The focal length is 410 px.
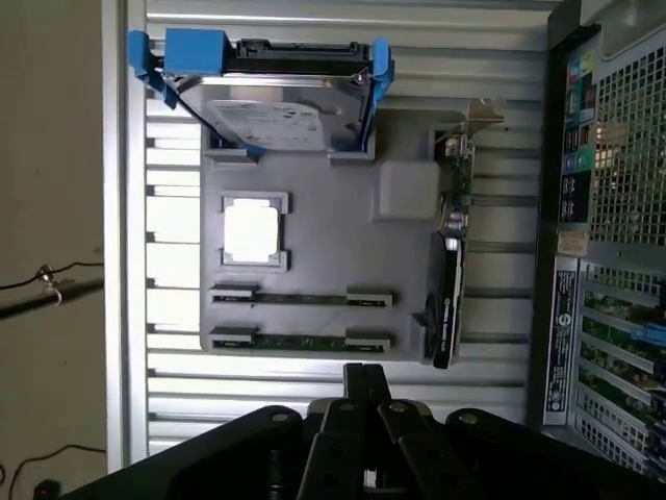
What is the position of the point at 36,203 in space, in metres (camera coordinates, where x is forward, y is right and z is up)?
(1.194, -0.871, 0.151)

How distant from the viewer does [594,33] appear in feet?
0.935

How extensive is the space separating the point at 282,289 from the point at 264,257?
0.106 ft

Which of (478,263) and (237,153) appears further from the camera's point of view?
(478,263)

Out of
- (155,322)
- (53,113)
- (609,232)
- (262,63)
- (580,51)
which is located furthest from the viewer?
(53,113)

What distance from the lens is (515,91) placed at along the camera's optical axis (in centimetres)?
33.4

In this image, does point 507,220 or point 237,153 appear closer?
point 237,153

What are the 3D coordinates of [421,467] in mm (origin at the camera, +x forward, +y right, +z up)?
(78, 17, -41)

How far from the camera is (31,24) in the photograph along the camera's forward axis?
1162 mm

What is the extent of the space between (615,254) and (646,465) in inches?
4.93

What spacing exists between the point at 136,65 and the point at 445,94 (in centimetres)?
24.6

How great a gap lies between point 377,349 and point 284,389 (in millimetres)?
95

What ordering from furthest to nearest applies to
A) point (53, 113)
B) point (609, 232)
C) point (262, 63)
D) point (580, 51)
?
point (53, 113) → point (580, 51) → point (609, 232) → point (262, 63)

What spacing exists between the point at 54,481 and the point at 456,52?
1.591m

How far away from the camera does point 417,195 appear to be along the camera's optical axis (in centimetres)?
20.0

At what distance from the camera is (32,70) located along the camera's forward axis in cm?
117.0

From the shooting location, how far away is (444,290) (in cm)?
26.9

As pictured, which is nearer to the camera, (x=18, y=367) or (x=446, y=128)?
(x=446, y=128)

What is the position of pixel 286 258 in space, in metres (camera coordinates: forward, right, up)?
(0.331, -0.037, -0.003)

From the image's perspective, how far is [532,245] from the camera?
0.344 meters

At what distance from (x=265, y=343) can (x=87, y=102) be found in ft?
3.858

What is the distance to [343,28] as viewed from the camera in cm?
33.5

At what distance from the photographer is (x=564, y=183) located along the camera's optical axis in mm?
320
